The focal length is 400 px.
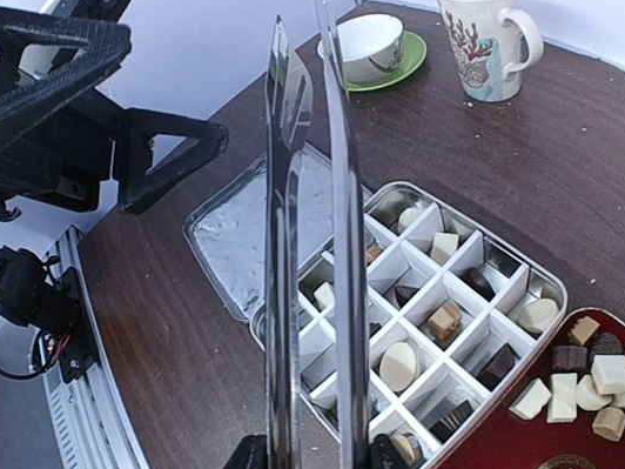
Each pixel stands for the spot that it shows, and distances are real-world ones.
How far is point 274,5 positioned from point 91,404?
0.706 m

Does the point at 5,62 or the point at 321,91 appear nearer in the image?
the point at 5,62

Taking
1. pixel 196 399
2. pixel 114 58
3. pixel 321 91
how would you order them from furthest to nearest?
pixel 321 91 > pixel 196 399 > pixel 114 58

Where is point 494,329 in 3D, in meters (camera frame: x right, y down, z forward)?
(0.130, 0.068, 0.260)

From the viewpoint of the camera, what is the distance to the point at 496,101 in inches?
16.45

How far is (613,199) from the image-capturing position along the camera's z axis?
0.299 m

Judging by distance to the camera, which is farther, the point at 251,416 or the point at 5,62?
the point at 251,416

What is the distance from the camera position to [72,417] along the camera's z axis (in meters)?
0.399

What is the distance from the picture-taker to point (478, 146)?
0.394 metres

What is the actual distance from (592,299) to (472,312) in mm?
110

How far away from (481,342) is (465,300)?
0.119ft

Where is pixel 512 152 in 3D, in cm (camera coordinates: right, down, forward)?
(20.7, -8.5, 37.2)

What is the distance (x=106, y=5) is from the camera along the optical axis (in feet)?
0.607

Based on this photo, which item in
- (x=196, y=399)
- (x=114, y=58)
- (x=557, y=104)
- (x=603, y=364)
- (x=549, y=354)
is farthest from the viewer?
(x=557, y=104)

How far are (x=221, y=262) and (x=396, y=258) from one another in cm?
21.2

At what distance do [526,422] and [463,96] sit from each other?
0.366m

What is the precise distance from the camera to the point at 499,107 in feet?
1.348

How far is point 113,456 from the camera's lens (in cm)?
35.2

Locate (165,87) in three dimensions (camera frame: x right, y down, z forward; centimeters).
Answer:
(-25.0, -25.0, 61.7)

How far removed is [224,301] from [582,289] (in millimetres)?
342

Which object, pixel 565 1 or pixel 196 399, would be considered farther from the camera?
pixel 565 1

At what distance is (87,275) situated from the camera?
1.778ft

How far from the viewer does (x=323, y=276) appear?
0.337m
